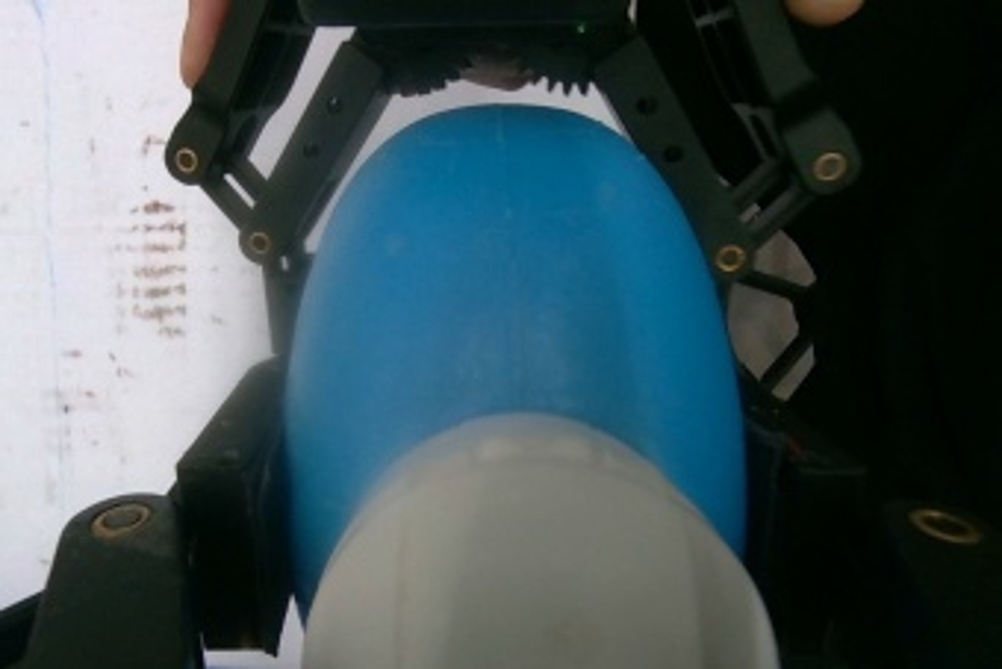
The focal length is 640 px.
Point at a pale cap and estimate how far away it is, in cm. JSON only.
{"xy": [537, 590], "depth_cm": 5.1}
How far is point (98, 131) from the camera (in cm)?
33.7
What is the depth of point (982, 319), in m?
0.300
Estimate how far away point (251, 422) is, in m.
0.082
